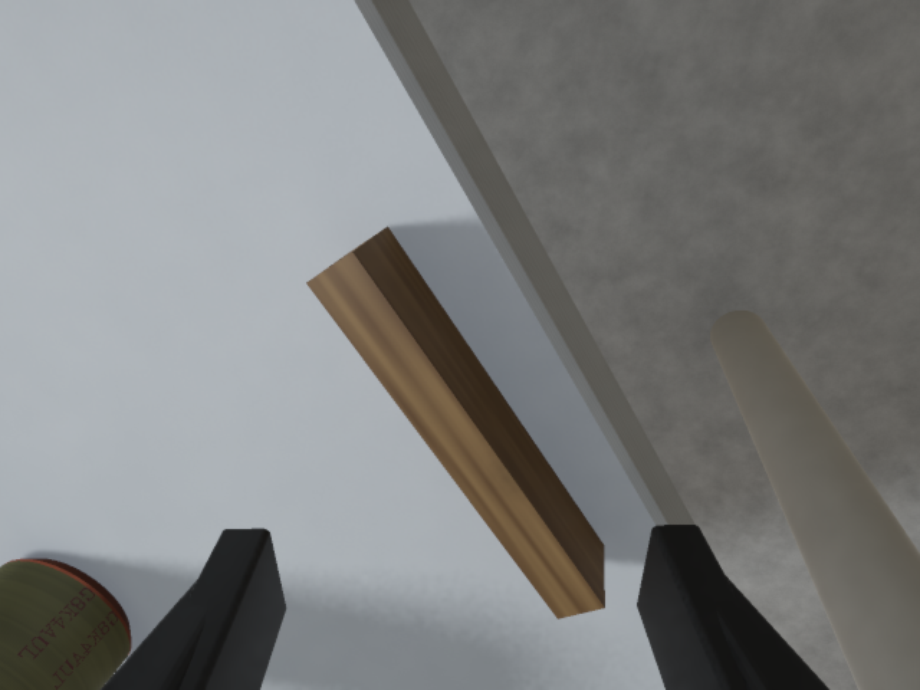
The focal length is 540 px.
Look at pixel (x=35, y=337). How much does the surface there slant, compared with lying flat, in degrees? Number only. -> 0
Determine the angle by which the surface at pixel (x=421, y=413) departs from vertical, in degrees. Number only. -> 90
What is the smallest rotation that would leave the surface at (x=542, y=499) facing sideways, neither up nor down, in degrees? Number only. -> 0
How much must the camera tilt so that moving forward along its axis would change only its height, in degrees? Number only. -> 29
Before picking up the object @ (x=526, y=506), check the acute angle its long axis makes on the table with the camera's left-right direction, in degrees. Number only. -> 56
